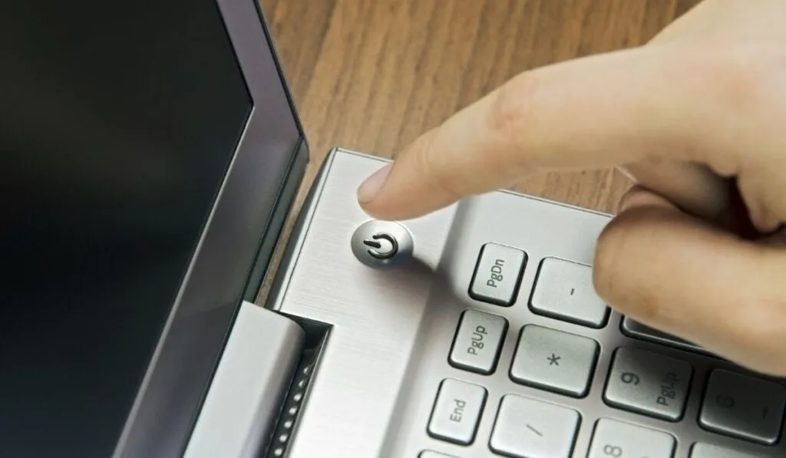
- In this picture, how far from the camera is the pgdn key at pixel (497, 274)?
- 23.5 centimetres.
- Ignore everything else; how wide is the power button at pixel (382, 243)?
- 1.1 centimetres.
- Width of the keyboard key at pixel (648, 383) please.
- 1.4 centimetres.
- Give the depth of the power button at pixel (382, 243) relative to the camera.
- 23.8 centimetres.
